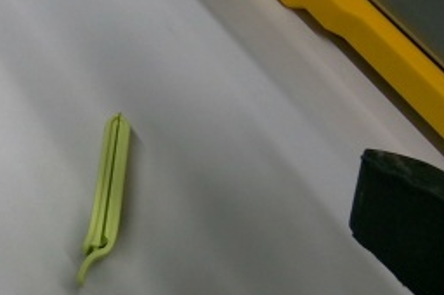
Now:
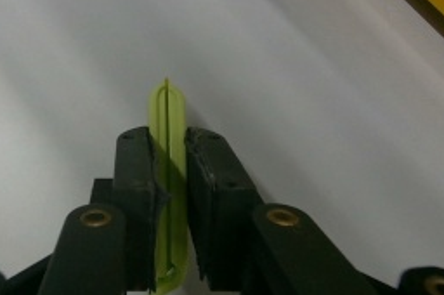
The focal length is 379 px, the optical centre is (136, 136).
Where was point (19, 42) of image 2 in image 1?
[42, 68]
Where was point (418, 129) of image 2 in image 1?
hidden
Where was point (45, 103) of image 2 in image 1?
[60, 119]
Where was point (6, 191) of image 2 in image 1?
[17, 190]
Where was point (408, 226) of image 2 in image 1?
[361, 248]
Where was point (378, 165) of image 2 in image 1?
[337, 196]
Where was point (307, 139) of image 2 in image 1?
[278, 169]
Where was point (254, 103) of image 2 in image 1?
[235, 136]
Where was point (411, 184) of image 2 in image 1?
hidden
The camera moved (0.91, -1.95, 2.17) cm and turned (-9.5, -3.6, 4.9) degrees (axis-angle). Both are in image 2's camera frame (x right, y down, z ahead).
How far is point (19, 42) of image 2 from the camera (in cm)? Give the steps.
Match in image 1: (42, 68)
Lens distortion: small
Corrected for the turn = (42, 68) rotated by (9.5, 3.6, -4.9) degrees = (55, 10)
Parallax in x = 55 - 19 = 36 px
Pixels from centre = 55 - 136 = -81 px
Depth = (focal length * move right - pixels from centre * move ahead) / parallax = (379 * 0.91 - (-81) * 2.17) / 36 = (344.89 - (-175.77)) / 36 = 520.66 / 36 = 14.5 cm
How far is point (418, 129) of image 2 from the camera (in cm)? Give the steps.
Match in image 1: hidden, so can't triangulate
Depth ~ 14.2 cm
